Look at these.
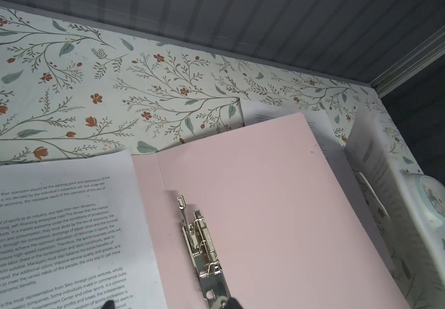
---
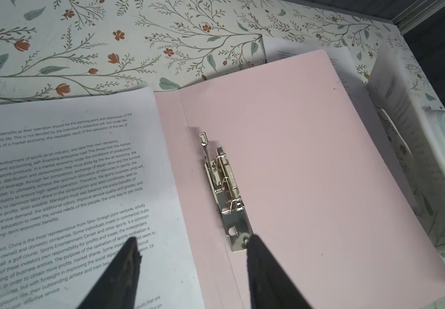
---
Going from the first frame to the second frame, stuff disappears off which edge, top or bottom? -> Top
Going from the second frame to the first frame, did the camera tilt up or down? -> Up
